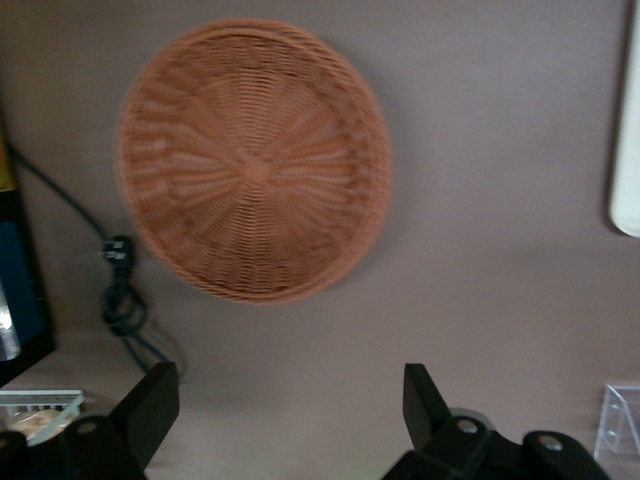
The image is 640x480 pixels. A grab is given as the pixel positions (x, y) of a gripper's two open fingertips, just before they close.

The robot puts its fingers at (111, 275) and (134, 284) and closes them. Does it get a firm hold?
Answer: Yes

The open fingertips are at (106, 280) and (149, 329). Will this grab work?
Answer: Yes

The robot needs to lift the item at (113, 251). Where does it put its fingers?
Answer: [[103, 275], [136, 294]]

